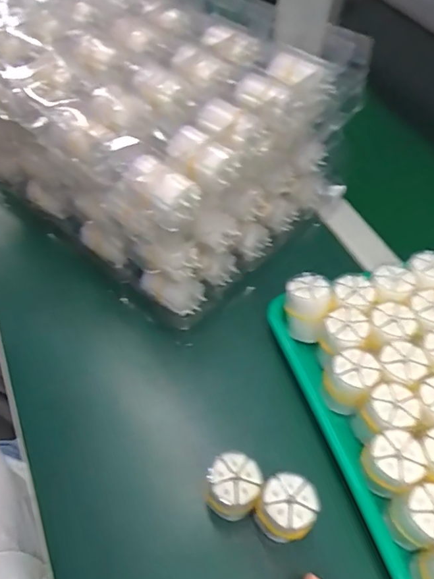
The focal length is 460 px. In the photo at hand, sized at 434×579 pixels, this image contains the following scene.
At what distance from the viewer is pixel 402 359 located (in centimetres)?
39.9

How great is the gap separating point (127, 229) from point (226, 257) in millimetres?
119

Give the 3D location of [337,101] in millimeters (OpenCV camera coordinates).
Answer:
(121, -191, 491)

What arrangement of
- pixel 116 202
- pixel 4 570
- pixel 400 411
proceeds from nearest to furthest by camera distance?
pixel 4 570
pixel 400 411
pixel 116 202

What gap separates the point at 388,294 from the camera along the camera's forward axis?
0.440 meters

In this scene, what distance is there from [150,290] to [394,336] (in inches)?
9.19

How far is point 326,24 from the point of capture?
1.726ft

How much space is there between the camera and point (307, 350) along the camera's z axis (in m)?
0.461

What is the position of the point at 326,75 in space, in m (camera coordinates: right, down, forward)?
(0.106, -0.209, 0.471)

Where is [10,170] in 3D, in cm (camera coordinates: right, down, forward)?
(-26.9, -15.4, 58.3)

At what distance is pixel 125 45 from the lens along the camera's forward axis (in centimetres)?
51.6

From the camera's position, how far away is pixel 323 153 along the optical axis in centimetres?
52.7

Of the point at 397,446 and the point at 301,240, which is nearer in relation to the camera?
the point at 397,446

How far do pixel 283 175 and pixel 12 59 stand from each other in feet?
1.072

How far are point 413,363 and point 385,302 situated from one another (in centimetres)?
6.5

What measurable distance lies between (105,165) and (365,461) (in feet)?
1.084

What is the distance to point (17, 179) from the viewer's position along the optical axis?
0.583m

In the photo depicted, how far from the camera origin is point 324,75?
1.546ft

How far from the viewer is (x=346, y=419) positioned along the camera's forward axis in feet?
1.391

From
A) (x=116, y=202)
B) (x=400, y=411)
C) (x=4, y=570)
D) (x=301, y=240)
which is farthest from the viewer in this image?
(x=301, y=240)

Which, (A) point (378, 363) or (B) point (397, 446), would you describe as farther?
(A) point (378, 363)

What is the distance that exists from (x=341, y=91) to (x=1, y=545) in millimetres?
484

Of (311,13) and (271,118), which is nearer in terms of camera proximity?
(271,118)
